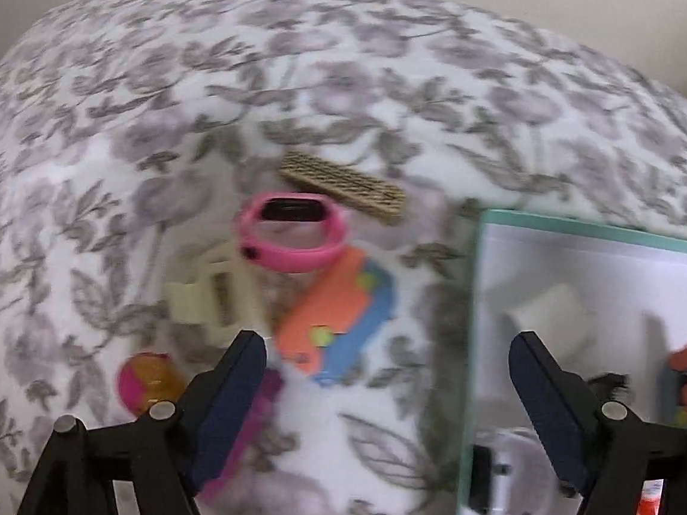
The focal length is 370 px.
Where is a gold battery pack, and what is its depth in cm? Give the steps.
Location: (342, 184)
Opposite edges: (336, 201), (350, 167)
Span in pixels = √((350 − 336)² + (201 − 167)²) = 37 px
True span ≈ 2.4 cm
Depth = focal length × true span ÷ span in pixels = 370 × 2.4 ÷ 37 = 24.0 cm
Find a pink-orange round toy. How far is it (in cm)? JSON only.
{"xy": [147, 382], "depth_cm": 14.3}
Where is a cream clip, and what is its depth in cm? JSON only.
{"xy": [213, 298], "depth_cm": 18.0}
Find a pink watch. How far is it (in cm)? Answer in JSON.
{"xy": [291, 235], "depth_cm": 22.3}
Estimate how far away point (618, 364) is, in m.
0.196
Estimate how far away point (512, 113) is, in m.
0.285
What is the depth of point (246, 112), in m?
0.261
